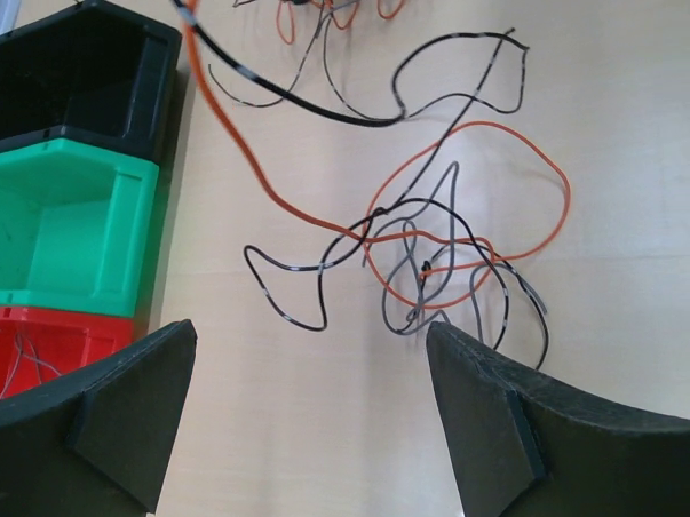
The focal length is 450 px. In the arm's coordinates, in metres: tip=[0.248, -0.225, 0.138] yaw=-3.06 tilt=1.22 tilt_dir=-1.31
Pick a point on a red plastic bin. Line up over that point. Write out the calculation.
Red plastic bin: at (1, 323)
Spot straight below the gripper: (413, 364)
Error right in the picture ≈ -0.269 m
Error up in the picture ≈ 0.033 m
Picture right, in the arm's axes = (cos(yaw), sin(yaw)) = (cos(-3.06), sin(-3.06)) = (-0.997, -0.082)
Picture up, in the arm's axes = (-sin(yaw), cos(yaw)) = (0.082, -0.997)
Move = error right · picture right + error up · picture up = -0.269 · (-0.997, -0.082) + 0.033 · (0.082, -0.997) = (0.271, -0.011) m
New position = tip + move = (0.248, -0.225) + (0.271, -0.011) = (0.519, -0.236) m
Distance to move = √(0.271² + (-0.011)²) = 0.271 m
Already lined up (within 0.02 m)? 0.271 ≥ 0.02, so no
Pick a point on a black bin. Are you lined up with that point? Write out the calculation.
Black bin: at (84, 74)
Spot straight below the gripper: (413, 364)
Error right in the picture ≈ -0.289 m
Error up in the picture ≈ 0.280 m
Picture right, in the arm's axes = (cos(yaw), sin(yaw)) = (cos(-3.06), sin(-3.06)) = (-0.997, -0.082)
Picture up, in the arm's axes = (-sin(yaw), cos(yaw)) = (0.082, -0.997)
Move = error right · picture right + error up · picture up = -0.289 · (-0.997, -0.082) + 0.280 · (0.082, -0.997) = (0.311, -0.255) m
New position = tip + move = (0.248, -0.225) + (0.311, -0.255) = (0.559, -0.480) m
Distance to move = √(0.311² + (-0.255)²) = 0.402 m
Lined up (within 0.02 m)? 0.402 ≥ 0.02, so no
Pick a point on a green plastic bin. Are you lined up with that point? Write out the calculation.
Green plastic bin: at (55, 212)
Spot straight below the gripper: (413, 364)
Error right in the picture ≈ -0.332 m
Error up in the picture ≈ 0.157 m
Picture right, in the arm's axes = (cos(yaw), sin(yaw)) = (cos(-3.06), sin(-3.06)) = (-0.997, -0.082)
Picture up, in the arm's axes = (-sin(yaw), cos(yaw)) = (0.082, -0.997)
Move = error right · picture right + error up · picture up = -0.332 · (-0.997, -0.082) + 0.157 · (0.082, -0.997) = (0.344, -0.129) m
New position = tip + move = (0.248, -0.225) + (0.344, -0.129) = (0.592, -0.354) m
Distance to move = √(0.344² + (-0.129)²) = 0.367 m
Lined up (within 0.02 m)? 0.367 ≥ 0.02, so no
